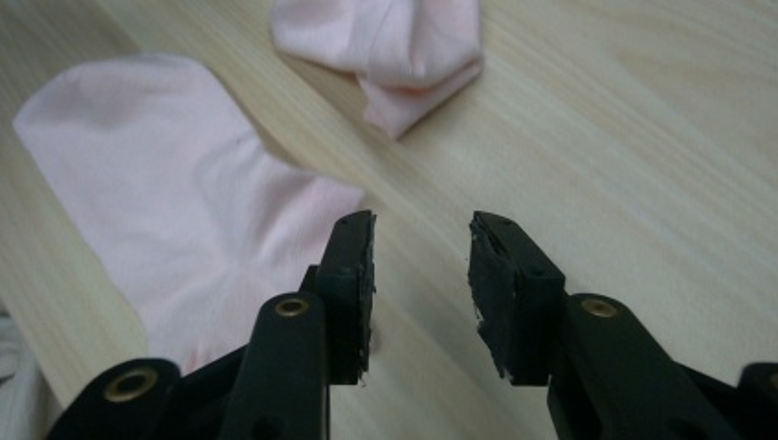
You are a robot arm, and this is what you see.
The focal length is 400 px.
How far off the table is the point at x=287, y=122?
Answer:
0.0 cm
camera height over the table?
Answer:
14.0 cm
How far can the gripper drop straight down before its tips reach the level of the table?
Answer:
3.1 cm
